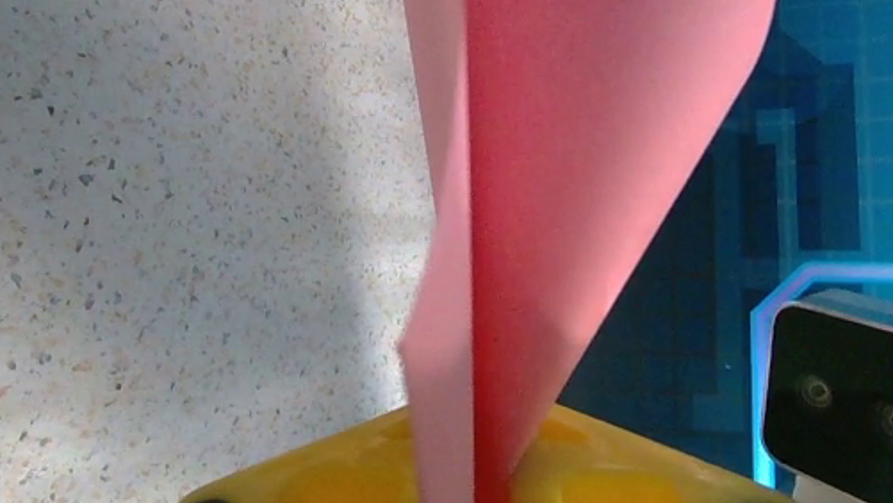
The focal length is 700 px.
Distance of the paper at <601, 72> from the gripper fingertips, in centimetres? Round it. Roughly 5 centimetres
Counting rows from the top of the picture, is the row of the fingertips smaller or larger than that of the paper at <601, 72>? Larger
